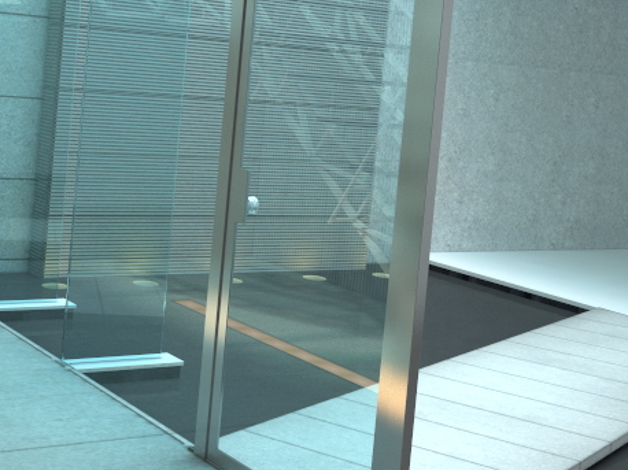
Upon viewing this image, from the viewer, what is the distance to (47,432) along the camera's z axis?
3472 mm

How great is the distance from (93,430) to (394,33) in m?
1.54

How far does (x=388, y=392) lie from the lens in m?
2.73

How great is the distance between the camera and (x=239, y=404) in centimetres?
324

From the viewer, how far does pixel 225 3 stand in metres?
3.30

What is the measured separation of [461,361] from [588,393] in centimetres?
53

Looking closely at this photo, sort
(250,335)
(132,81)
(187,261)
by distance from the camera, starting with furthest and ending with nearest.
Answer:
1. (132,81)
2. (187,261)
3. (250,335)

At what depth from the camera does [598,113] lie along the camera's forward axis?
8.27 metres

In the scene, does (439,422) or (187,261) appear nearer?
(187,261)

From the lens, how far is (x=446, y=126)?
7512mm

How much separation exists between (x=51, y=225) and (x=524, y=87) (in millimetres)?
4339

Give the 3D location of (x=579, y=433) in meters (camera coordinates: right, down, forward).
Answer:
(0.84, 0.63, 3.98)

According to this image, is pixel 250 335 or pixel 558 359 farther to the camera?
pixel 558 359

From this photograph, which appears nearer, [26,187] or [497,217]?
[26,187]

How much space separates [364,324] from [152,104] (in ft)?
3.91

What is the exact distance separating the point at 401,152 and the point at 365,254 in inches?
10.3

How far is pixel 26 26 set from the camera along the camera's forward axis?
4467mm

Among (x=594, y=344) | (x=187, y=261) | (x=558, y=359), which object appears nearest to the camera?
(x=187, y=261)

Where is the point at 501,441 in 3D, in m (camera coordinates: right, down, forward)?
(0.57, 0.63, 3.81)

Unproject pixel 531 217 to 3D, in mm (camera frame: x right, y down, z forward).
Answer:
(1424, -122, 8054)

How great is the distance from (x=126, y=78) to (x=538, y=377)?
1.97 meters

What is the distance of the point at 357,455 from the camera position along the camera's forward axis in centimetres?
282

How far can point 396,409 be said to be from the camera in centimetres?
270
